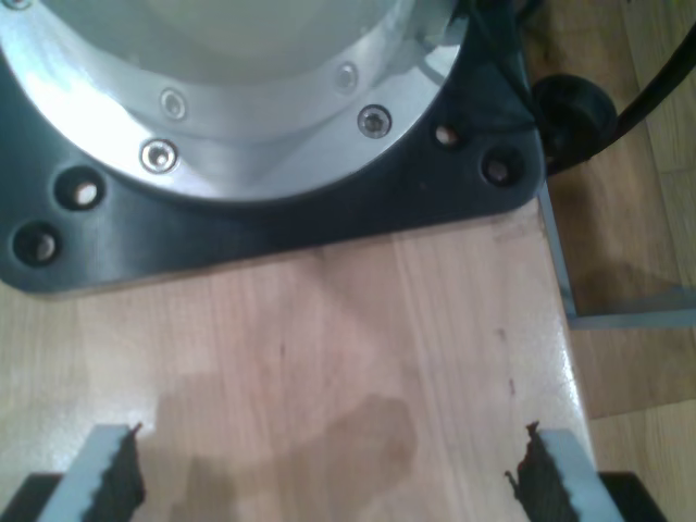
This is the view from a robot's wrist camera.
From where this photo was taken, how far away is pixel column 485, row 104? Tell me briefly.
I'd say 17.2 cm.
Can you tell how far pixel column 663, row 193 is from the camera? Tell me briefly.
About 85.8 cm.
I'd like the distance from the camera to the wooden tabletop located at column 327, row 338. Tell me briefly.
Looks like 17.4 cm.
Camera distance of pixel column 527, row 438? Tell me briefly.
I'd estimate 17.5 cm.
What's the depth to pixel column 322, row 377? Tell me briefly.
Close to 17.3 cm.
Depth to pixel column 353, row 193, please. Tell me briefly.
That's 16.1 cm.
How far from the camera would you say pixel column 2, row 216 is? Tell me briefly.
Roughly 16.5 cm from the viewpoint.
